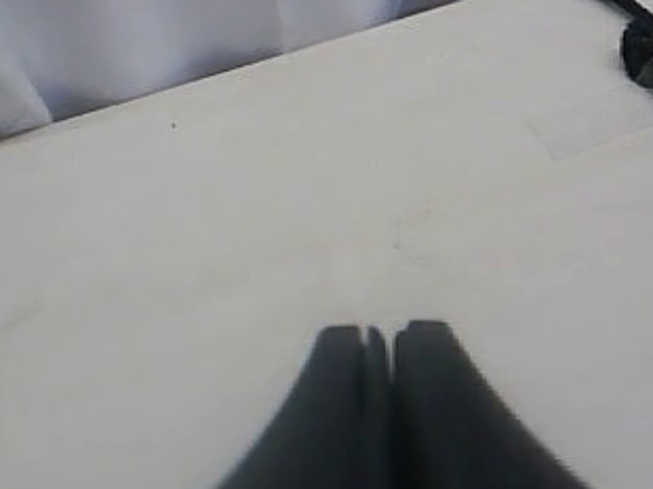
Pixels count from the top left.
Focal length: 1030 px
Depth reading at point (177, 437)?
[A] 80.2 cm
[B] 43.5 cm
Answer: B
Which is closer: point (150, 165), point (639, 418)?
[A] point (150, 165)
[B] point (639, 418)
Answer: B
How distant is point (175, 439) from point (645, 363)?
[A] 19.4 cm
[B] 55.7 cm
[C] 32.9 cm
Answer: A
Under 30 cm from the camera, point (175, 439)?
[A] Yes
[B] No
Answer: B
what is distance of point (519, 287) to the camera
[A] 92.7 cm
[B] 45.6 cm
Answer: B
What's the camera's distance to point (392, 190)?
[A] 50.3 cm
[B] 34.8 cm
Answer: A
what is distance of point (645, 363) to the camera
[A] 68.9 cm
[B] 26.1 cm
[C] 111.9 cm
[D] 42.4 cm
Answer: D
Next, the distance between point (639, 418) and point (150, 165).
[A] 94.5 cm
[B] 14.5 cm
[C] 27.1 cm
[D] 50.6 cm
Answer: C
